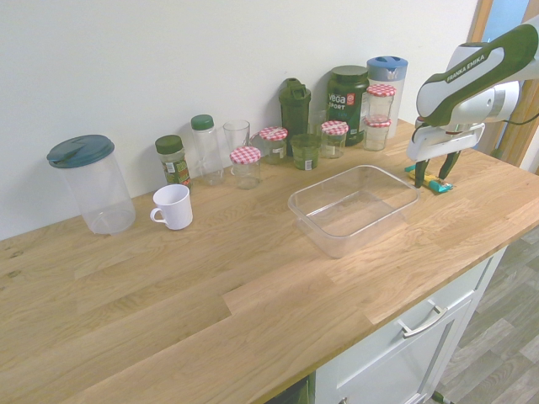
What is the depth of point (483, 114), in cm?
61.6
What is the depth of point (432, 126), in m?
0.650
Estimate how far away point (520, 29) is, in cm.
44.6
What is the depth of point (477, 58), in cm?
51.1
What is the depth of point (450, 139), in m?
0.785
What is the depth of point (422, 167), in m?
0.817
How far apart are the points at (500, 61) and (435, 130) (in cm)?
28.7
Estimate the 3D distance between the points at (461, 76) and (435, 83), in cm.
6.2
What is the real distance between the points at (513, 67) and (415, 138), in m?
0.301
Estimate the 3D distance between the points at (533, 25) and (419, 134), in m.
0.323
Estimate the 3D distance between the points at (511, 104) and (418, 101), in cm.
15.7
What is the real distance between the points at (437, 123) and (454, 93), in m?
0.076
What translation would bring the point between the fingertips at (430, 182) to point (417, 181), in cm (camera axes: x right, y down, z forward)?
-4.8, -0.1, -2.6
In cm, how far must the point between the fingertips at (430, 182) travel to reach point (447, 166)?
5.7
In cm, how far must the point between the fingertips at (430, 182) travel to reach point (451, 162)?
7.0
